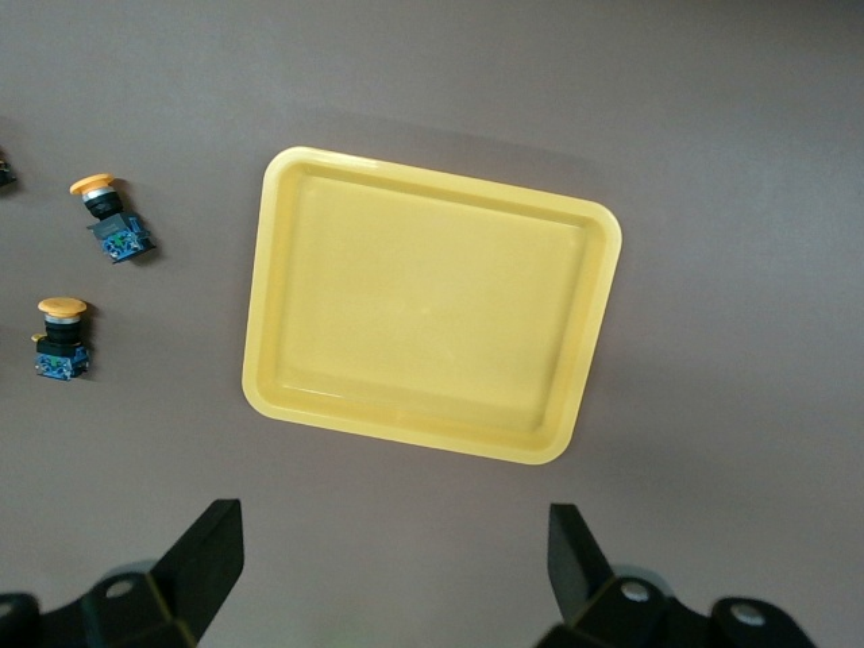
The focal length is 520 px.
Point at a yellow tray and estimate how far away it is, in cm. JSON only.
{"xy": [427, 304], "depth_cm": 52.4}
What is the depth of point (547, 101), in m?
0.478
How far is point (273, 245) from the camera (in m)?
0.490
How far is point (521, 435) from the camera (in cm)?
54.9
